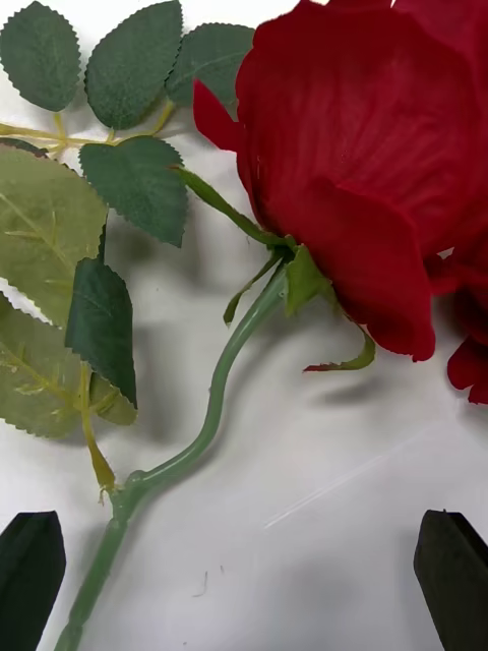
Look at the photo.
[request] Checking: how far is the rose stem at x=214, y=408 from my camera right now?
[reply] 12.9 cm
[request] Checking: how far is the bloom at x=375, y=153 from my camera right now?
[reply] 8.6 cm
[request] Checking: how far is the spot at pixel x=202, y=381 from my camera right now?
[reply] 13.5 cm
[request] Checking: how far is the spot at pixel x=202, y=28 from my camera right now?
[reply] 15.4 cm
